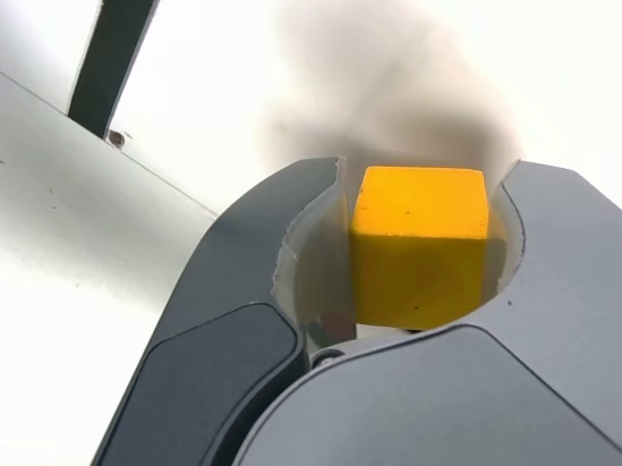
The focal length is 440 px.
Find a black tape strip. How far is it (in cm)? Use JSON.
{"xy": [127, 23], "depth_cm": 18.2}
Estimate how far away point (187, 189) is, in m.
0.221
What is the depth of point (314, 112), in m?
0.189
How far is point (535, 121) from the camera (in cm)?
17.7
